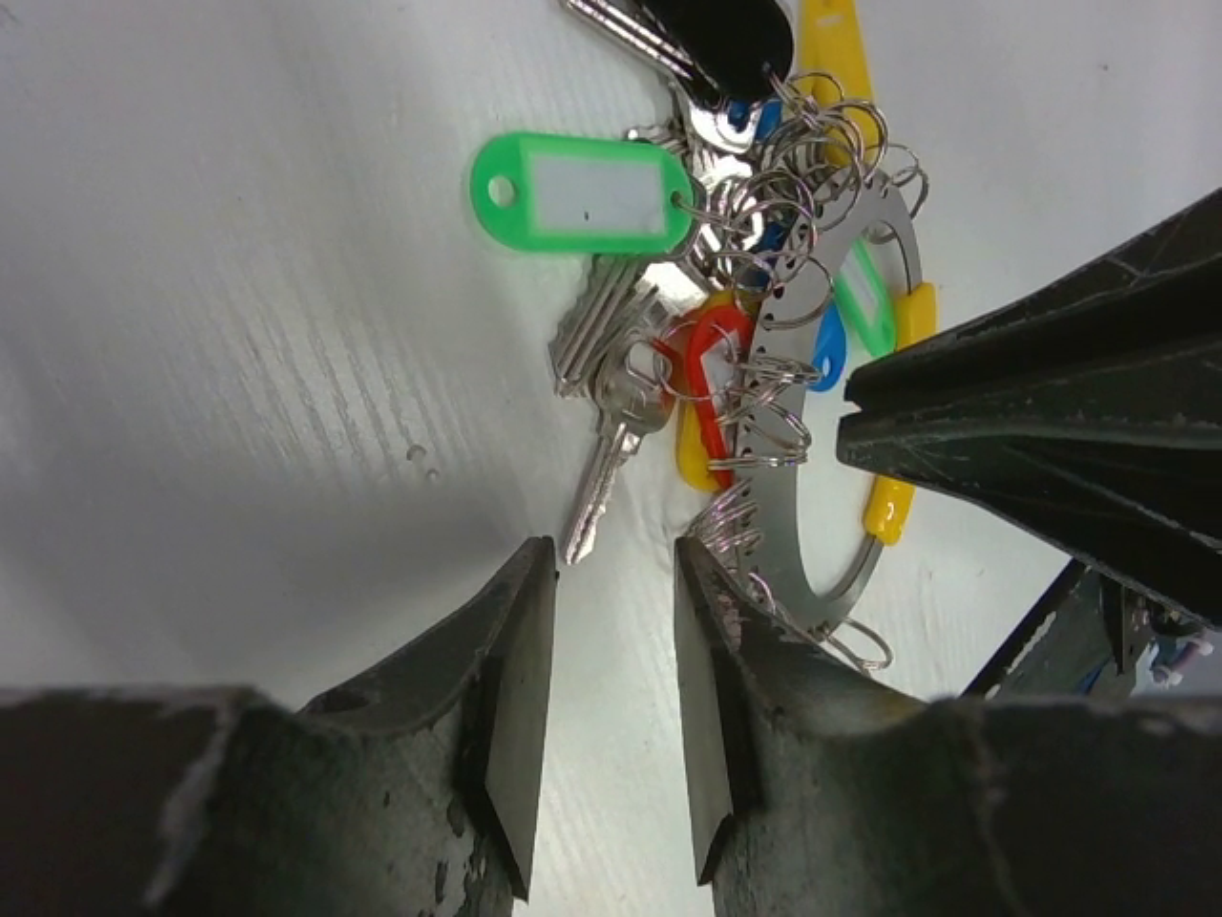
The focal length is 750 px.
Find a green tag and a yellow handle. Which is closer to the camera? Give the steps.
Green tag: pixel (548, 191), depth ≈ 14.1 cm
Yellow handle: pixel (888, 505), depth ≈ 23.0 cm
Comparison: 14.1 < 23.0
Answer: green tag
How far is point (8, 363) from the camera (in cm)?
9.8
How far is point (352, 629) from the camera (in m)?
0.133
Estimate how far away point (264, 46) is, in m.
0.112
